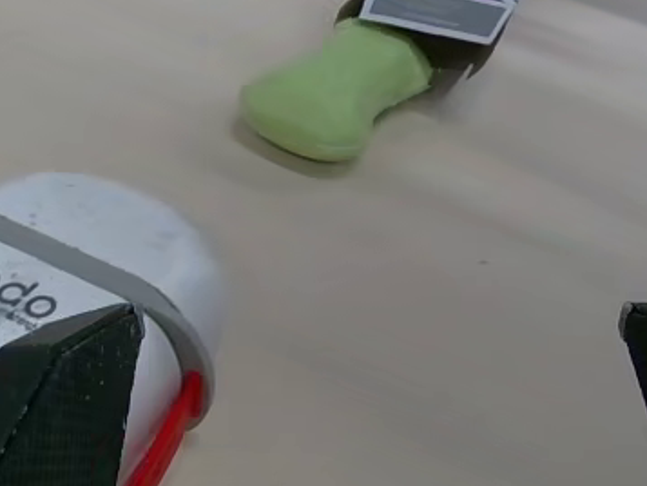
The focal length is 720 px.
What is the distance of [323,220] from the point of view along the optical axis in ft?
0.78

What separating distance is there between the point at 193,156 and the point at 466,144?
114 mm

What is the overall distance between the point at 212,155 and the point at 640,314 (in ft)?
0.59

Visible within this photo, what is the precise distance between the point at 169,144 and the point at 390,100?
3.70 inches

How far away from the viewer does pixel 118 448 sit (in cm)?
9.3

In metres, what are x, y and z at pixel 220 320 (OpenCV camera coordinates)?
(-0.023, 0.017, 0.161)

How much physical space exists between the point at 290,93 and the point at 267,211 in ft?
0.18

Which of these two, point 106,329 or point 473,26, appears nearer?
point 106,329

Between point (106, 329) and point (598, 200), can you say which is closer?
point (106, 329)

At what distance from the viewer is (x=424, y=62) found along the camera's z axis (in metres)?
0.32

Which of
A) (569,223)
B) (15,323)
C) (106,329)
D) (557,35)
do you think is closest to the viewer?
(106,329)

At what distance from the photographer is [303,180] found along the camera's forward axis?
0.831 feet

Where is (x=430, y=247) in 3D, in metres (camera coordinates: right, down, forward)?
(0.036, 0.001, 0.239)

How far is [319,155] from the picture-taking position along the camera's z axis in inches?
10.18

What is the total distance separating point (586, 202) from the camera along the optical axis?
0.917 ft

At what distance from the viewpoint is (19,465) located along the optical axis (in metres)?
0.06

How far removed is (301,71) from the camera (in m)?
0.27

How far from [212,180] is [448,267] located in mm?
84

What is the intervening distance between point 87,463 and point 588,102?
32.4cm

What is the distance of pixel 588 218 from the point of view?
0.27 meters

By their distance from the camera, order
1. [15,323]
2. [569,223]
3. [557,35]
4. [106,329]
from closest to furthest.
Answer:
[106,329] < [15,323] < [569,223] < [557,35]

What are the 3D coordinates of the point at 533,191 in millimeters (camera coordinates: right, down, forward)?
(82, -20, 278)
